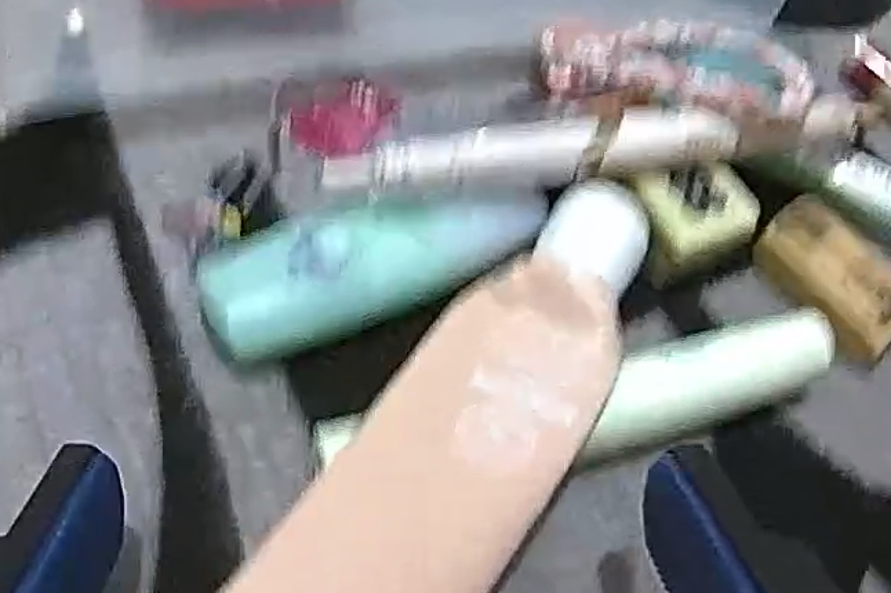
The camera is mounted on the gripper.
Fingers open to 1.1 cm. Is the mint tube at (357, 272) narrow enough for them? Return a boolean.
false
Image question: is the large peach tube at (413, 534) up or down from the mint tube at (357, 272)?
down
